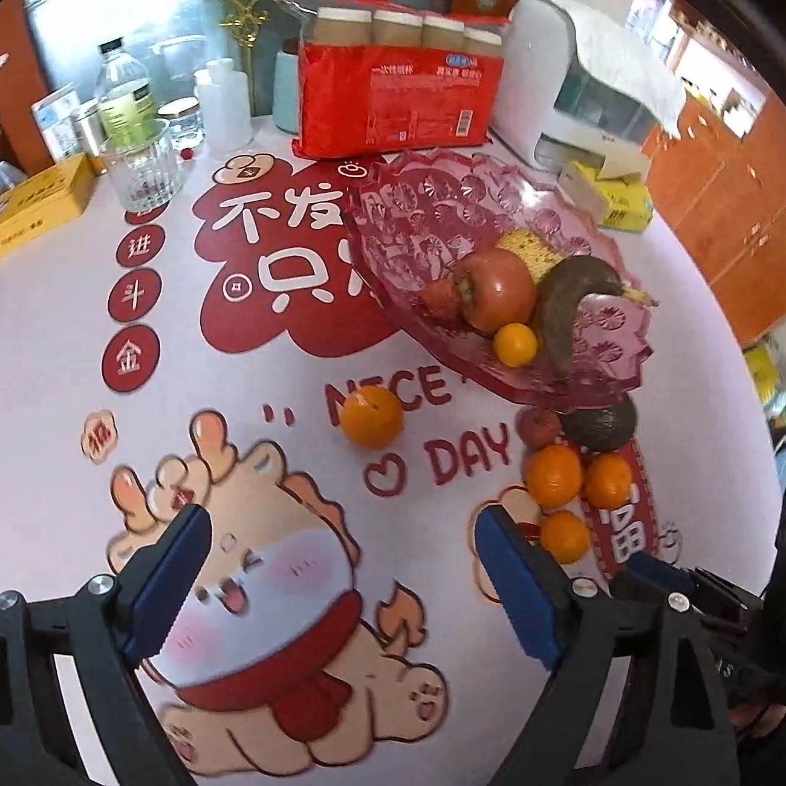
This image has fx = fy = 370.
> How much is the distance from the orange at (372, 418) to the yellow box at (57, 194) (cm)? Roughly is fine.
~45 centimeters
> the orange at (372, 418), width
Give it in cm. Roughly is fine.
It's about 4 centimeters across.
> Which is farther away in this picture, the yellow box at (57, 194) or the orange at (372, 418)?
Probably the yellow box.
